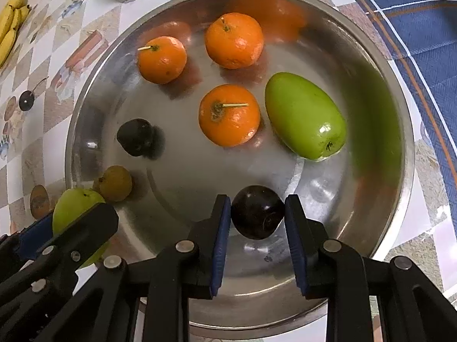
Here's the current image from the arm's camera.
If one arm comes in from the left edge of the photo and another from the right, which arm is nearer to the steel bowl @ (358,192), left or right? Answer: right
Counting pixel columns from the left edge, does the steel bowl @ (358,192) come before the middle column? Answer: no
